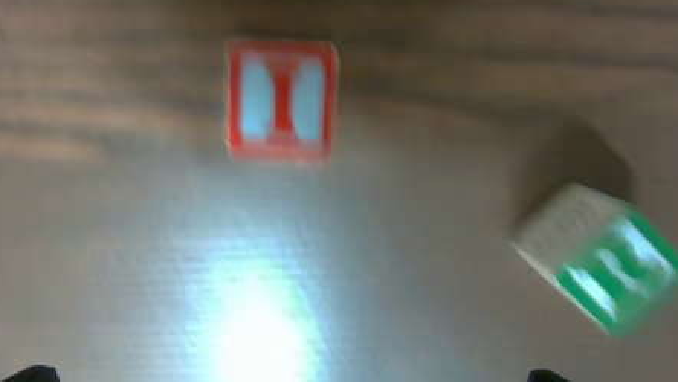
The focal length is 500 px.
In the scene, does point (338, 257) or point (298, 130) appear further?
point (338, 257)

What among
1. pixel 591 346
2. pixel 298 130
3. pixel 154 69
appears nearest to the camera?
pixel 298 130

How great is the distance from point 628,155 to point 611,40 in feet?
0.126

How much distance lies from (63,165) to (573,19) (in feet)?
0.582

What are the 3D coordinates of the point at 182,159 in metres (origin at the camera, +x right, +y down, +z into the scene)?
(-0.055, -0.011, 0.169)

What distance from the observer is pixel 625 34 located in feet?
0.558

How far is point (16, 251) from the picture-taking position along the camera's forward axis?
0.566 ft

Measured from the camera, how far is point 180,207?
0.173 m

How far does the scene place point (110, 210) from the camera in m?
0.171

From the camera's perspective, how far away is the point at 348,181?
0.572ft

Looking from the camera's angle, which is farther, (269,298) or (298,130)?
(269,298)

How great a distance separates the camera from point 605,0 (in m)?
0.168

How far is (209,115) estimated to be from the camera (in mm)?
167

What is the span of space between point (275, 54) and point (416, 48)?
0.053 meters

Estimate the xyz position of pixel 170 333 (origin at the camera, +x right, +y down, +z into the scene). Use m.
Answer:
(-0.065, 0.055, 0.183)

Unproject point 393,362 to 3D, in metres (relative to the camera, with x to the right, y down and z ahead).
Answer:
(0.020, 0.066, 0.190)

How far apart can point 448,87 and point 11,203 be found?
160 millimetres

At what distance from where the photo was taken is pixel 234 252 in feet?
0.582

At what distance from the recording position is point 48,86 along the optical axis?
162 mm

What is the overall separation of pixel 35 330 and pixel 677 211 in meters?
0.240

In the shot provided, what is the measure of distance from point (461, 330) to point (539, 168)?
0.065m

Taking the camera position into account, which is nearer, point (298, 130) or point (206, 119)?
point (298, 130)

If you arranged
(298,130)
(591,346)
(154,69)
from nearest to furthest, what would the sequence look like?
(298,130) → (154,69) → (591,346)
